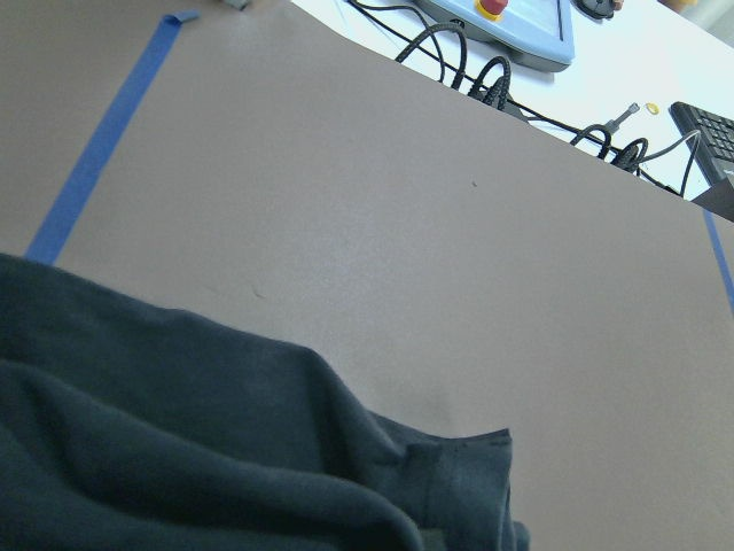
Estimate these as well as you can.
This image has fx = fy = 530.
In the real scene, the spot at x=708, y=136 and the spot at x=693, y=339 are separated by 504 mm, point to point.
The estimated depth of the spot at x=708, y=136 from the camera is 707 mm.
The camera sees the spot at x=693, y=339 at a depth of 332 mm.
Taking depth into account, the spot at x=69, y=488 and the spot at x=137, y=99 are 166 mm apart.
The distance separating the spot at x=242, y=530 and the spot at x=304, y=118 is roughly 198 mm.
Depth comparison of the spot at x=69, y=488 and the spot at x=294, y=71: the farther is the spot at x=294, y=71.
